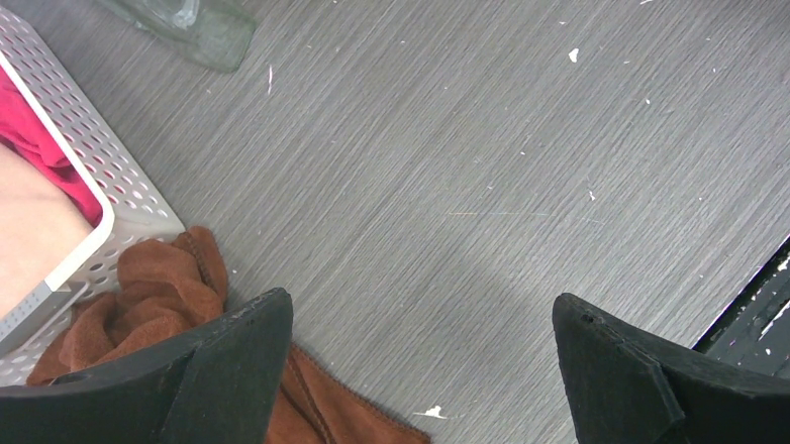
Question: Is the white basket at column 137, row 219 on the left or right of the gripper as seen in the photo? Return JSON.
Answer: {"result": "left"}

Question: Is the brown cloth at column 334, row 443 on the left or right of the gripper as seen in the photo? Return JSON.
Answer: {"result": "left"}

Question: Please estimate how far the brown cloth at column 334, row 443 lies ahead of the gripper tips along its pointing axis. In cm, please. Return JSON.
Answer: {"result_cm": 0.6}

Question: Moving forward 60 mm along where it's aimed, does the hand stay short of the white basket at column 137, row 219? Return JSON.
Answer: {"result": true}

